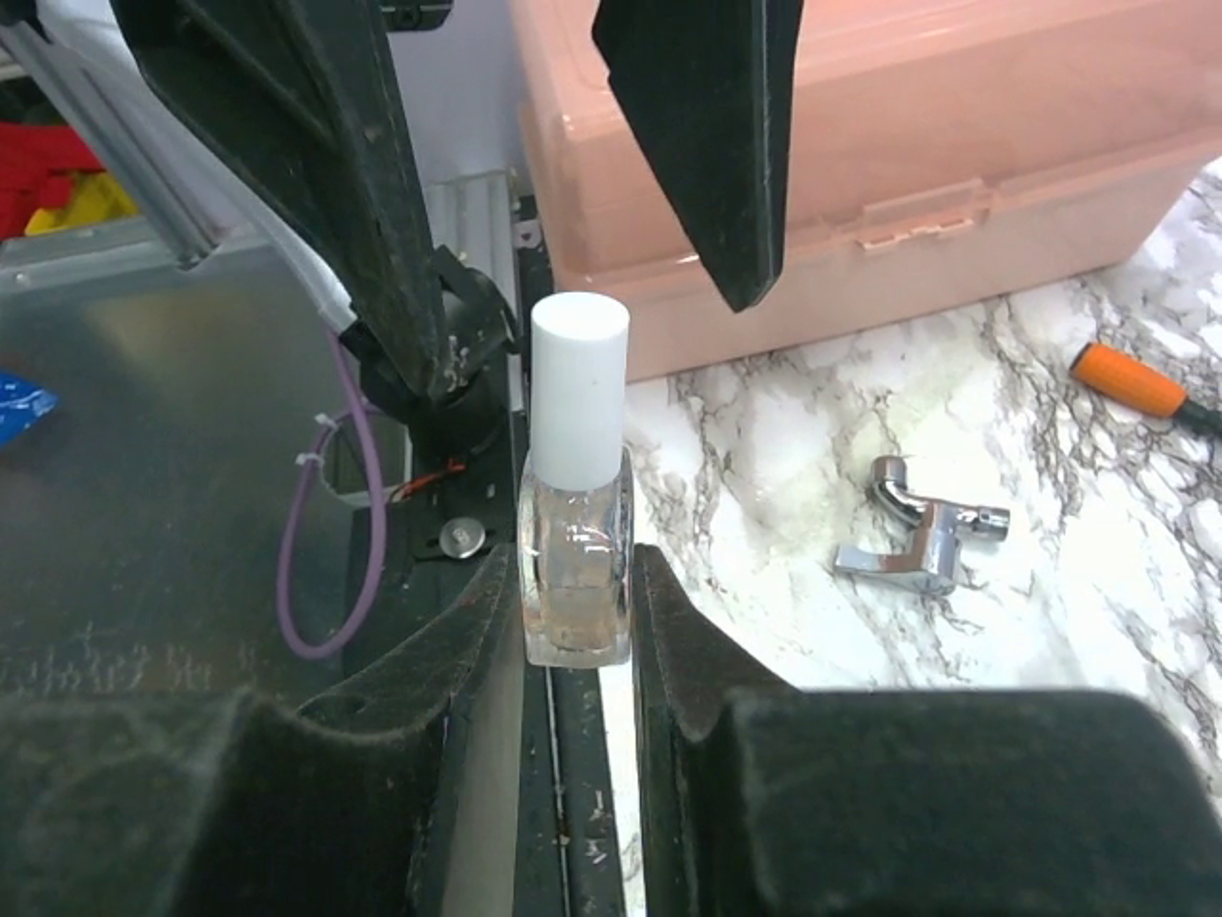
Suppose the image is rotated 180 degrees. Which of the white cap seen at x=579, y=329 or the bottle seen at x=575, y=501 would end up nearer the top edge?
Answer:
the bottle
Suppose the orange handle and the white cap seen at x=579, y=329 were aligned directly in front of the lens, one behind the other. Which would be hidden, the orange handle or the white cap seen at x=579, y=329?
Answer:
the orange handle
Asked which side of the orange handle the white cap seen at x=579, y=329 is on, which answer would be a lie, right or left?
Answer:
right
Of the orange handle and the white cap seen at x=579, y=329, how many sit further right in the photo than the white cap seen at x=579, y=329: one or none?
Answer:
one
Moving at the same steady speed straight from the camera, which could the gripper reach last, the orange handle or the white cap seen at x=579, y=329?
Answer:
the orange handle
